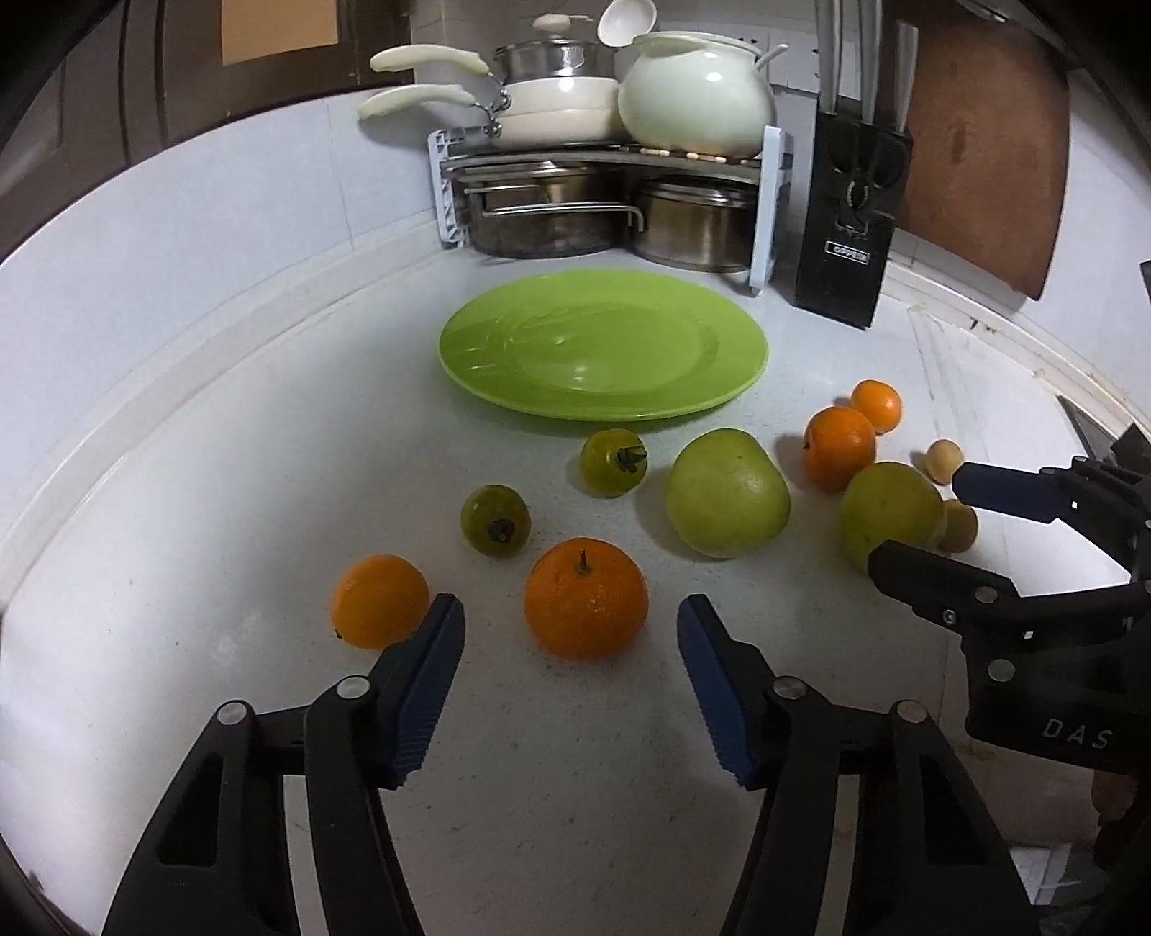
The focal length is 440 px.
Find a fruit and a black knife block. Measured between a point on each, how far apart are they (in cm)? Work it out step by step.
Fruit: pixel (729, 502), depth ≈ 14.6 cm
Black knife block: pixel (861, 163), depth ≈ 22.6 cm
Offset across the image ≈ 32.4 cm
Depth offset = 22.6 - 14.6 = 8.0 cm
Total distance = √(offset across the image² + depth offset²) = √(32.4² + 8.0²) = 33.4 cm
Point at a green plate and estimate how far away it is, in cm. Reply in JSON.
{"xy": [597, 345], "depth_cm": 28.9}
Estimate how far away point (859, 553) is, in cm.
14.7
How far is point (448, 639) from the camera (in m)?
0.098
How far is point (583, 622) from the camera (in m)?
0.128
